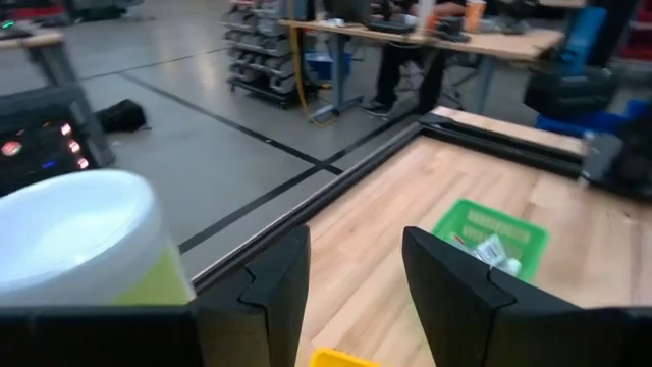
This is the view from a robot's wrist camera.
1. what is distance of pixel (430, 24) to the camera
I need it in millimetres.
about 2050 mm
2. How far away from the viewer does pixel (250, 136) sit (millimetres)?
about 2700 mm
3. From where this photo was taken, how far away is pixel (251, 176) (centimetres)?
about 220.5 cm
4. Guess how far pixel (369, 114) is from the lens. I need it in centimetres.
about 302.2 cm
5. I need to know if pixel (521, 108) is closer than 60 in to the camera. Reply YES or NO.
NO
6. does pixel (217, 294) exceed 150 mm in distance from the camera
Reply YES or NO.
NO
